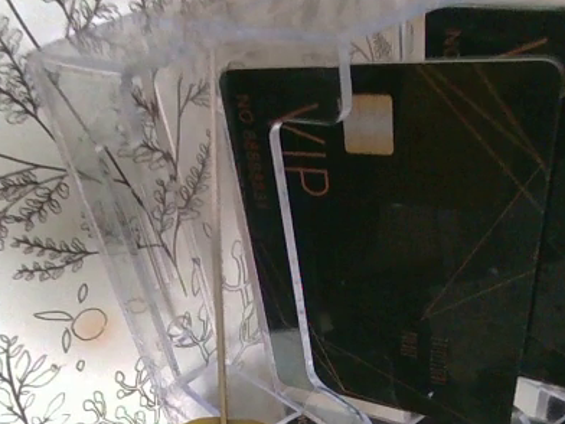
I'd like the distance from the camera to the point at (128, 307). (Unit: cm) 13.8 centimetres.
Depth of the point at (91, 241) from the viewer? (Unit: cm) 12.4 centimetres.
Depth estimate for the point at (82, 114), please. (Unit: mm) 113 millimetres.
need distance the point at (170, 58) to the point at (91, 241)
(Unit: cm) 4.4 centimetres.
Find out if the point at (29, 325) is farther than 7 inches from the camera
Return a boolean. False
